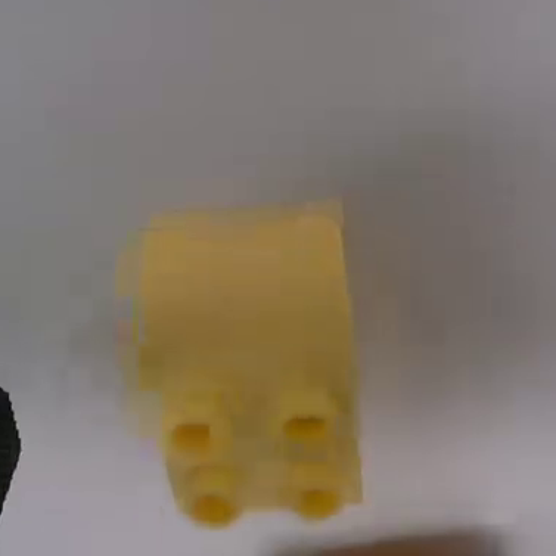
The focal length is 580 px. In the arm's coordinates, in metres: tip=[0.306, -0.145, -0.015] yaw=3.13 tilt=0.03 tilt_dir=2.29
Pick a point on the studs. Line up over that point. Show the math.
Studs: at (308, 425)
Where the gripper would land: (295, 416)
Error right in the image ≈ 0.002 m
Error up in the image ≈ 0.003 m
Image right, in the arm's axes = (cos(yaw), sin(yaw)) = (cos(3.13), sin(3.13)) = (-1.000, 0.012)
Image up, in the arm's axes = (-sin(yaw), cos(yaw)) = (-0.012, -1.000)
Move = error right · image right + error up · image up = 0.002 · (-1.000, 0.012) + 0.003 · (-0.012, -1.000) = (-0.002, -0.003) m
Goal = tip + move = (0.306, -0.145) + (-0.002, -0.003) = (0.304, -0.148) m
Length of the move = √((-0.002)² + (-0.003)²) = 0.004 m
Already lined up (within 0.02 m)? 0.004 < 0.02, so yes
